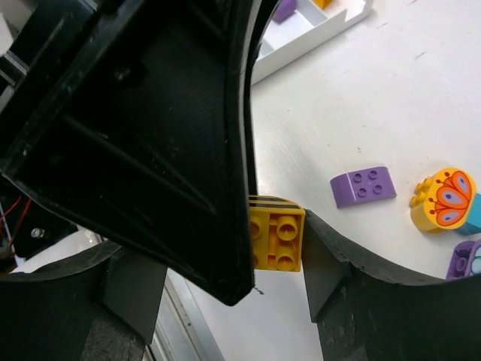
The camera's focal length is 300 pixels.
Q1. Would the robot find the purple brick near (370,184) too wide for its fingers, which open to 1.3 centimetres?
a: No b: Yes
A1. b: Yes

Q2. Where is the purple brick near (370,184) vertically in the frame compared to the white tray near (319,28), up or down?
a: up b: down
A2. b: down

